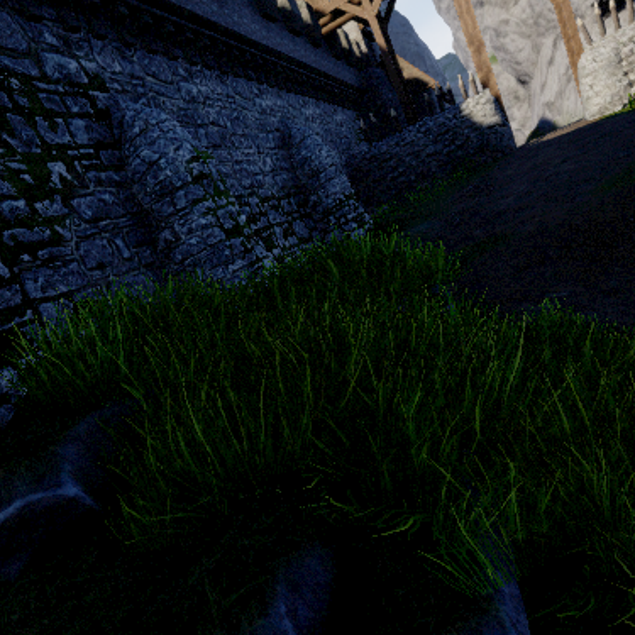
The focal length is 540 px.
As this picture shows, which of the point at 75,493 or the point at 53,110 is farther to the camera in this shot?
the point at 53,110

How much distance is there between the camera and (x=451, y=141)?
1067 inches

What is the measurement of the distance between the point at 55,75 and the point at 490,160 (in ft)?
68.1

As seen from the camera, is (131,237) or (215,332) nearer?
(215,332)

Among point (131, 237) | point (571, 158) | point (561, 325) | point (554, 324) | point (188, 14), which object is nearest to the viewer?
point (554, 324)

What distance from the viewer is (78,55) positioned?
11.9 metres

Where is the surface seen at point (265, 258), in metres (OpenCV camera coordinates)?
(-1.18, -1.31, 12.70)

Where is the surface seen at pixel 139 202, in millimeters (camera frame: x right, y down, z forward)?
(-3718, -2369, 11880)

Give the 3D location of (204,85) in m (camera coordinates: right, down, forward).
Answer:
(-3.27, -6.68, 16.74)

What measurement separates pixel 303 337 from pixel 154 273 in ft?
26.2

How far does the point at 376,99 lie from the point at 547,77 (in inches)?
1172

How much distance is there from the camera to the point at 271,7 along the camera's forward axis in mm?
22466

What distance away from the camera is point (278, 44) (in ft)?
75.3

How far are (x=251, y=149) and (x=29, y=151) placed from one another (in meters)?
9.30

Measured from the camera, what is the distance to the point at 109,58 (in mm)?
12872

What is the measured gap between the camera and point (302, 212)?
2048cm

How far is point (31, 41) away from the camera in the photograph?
35.4 feet

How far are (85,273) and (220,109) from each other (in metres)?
9.27

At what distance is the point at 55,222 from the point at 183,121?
21.0 feet

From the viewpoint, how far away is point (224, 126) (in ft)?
55.9

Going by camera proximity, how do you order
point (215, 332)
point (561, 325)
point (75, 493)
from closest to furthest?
point (75, 493)
point (215, 332)
point (561, 325)

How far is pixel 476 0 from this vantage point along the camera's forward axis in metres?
77.7

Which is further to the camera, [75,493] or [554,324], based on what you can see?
[554,324]
